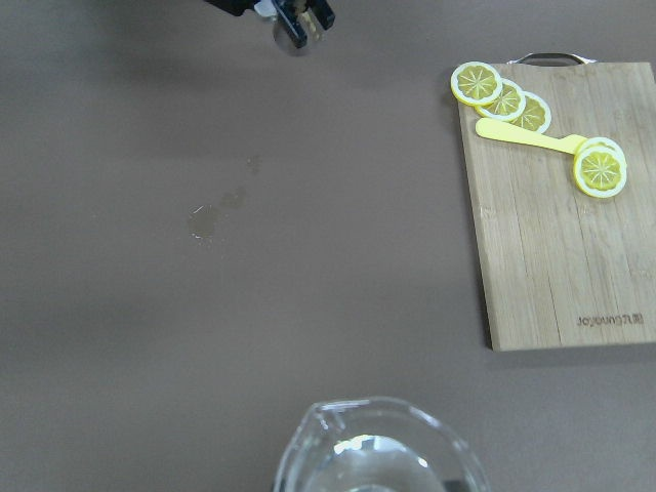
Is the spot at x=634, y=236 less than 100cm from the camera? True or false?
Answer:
true
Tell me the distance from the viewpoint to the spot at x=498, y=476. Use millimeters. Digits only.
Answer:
451
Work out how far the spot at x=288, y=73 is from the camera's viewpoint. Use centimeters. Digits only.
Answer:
55.6
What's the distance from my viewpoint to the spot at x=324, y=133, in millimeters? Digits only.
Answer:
538
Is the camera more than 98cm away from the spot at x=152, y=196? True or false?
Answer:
false
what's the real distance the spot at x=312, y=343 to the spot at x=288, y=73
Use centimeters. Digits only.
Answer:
31.3
